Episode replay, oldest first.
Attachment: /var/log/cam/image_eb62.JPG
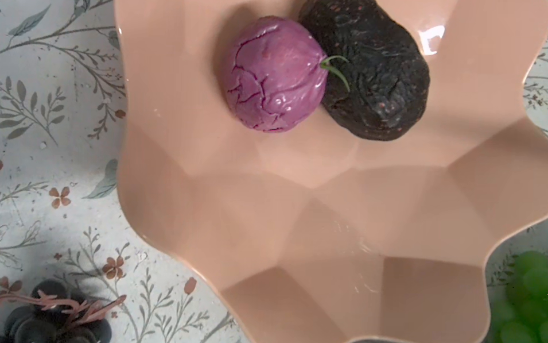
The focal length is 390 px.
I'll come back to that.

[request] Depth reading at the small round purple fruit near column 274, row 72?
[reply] 19.6cm
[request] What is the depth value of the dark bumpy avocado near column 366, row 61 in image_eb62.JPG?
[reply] 21.8cm
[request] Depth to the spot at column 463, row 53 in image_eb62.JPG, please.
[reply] 26.6cm
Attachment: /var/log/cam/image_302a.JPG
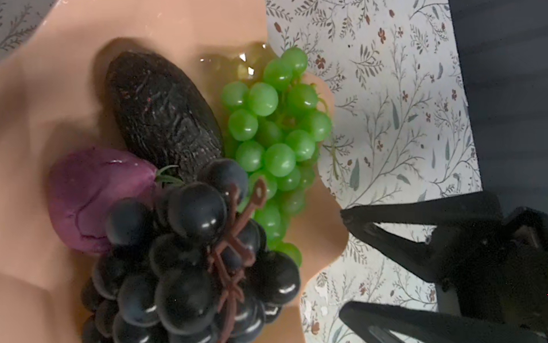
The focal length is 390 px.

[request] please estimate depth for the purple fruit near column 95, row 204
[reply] 16.9cm
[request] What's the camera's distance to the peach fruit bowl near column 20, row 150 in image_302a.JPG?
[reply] 16.4cm
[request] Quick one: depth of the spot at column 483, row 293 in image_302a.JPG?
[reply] 23.7cm
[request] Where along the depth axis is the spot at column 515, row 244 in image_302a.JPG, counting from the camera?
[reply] 22.3cm
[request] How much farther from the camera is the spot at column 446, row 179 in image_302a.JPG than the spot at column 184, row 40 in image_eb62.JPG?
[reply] 38.8cm
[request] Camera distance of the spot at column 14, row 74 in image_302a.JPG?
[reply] 15.1cm
